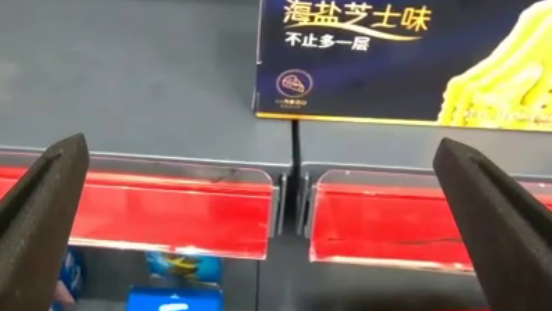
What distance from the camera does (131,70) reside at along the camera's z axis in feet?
0.856

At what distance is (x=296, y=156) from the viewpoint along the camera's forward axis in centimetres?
23.9

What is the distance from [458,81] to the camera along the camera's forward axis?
0.235m

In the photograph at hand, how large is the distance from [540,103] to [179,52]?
7.87 inches

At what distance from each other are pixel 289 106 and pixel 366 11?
62 millimetres

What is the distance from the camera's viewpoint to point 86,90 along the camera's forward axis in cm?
24.8

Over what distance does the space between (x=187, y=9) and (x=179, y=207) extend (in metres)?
0.144

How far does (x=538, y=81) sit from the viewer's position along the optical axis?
0.236m

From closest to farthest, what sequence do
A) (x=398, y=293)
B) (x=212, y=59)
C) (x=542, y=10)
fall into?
(x=542, y=10), (x=212, y=59), (x=398, y=293)

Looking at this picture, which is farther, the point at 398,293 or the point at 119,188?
the point at 398,293

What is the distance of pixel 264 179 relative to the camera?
9.09 inches

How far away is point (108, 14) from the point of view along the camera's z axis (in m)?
0.291

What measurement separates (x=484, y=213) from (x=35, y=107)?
0.224m

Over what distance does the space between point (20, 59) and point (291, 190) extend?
0.179 m

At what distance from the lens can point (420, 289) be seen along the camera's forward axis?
1.952 feet

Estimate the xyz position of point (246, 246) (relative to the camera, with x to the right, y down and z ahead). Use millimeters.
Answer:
(-17, 49, 243)

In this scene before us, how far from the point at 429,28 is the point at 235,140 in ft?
0.347

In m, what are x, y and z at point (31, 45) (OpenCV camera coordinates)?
(-0.150, -0.068, 0.265)

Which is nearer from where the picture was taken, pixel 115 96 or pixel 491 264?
pixel 491 264

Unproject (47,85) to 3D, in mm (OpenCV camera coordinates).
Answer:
(-130, -40, 247)

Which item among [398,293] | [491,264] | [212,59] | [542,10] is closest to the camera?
[491,264]

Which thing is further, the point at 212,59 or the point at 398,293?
the point at 398,293

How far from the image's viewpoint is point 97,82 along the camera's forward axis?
0.253 metres
